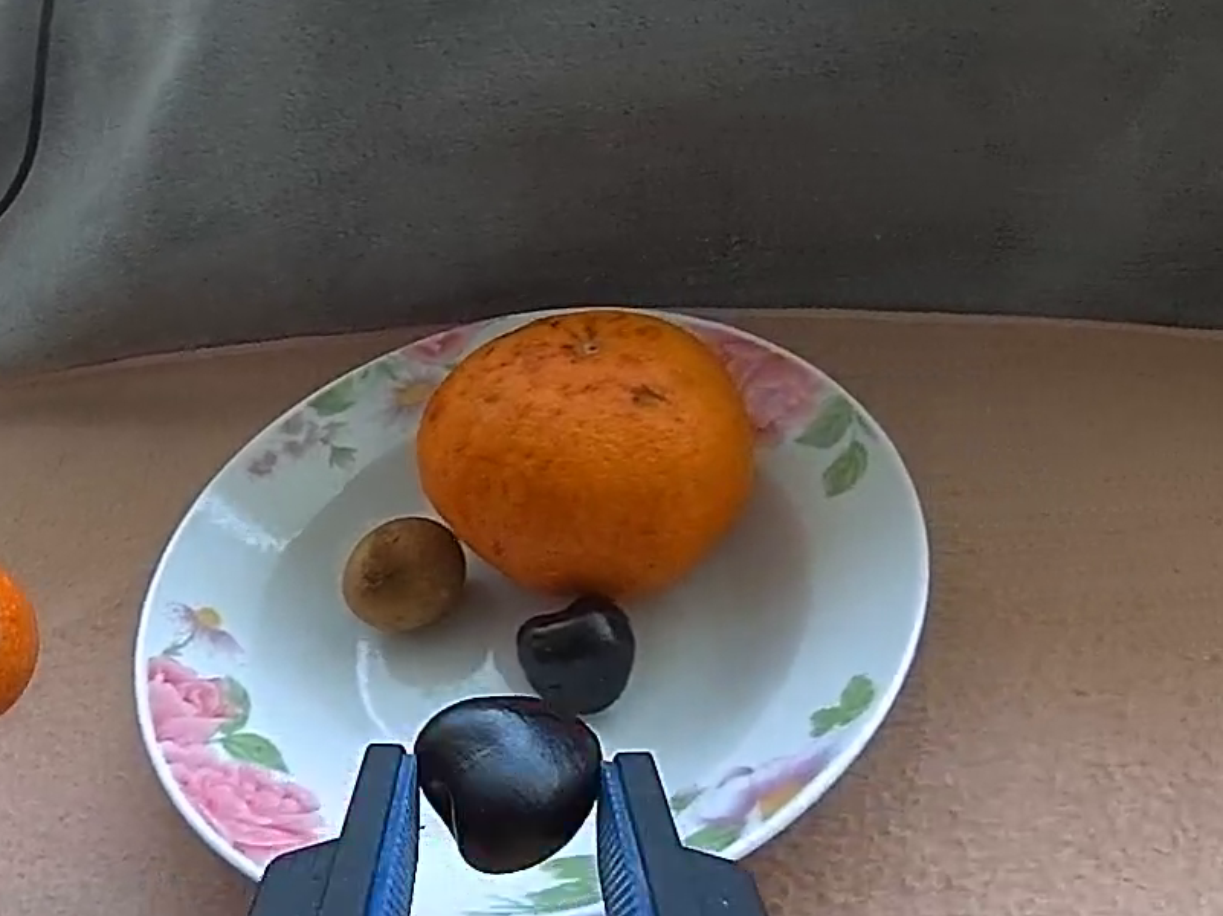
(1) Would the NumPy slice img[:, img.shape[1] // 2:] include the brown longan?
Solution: no
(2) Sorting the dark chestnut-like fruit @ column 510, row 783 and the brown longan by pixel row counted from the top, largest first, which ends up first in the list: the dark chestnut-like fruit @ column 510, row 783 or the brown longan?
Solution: the dark chestnut-like fruit
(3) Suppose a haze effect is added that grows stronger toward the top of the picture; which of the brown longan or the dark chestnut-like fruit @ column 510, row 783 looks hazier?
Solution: the brown longan
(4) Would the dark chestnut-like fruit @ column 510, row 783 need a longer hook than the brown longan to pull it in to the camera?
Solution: no
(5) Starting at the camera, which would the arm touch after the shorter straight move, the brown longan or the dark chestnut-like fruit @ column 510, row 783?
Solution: the dark chestnut-like fruit
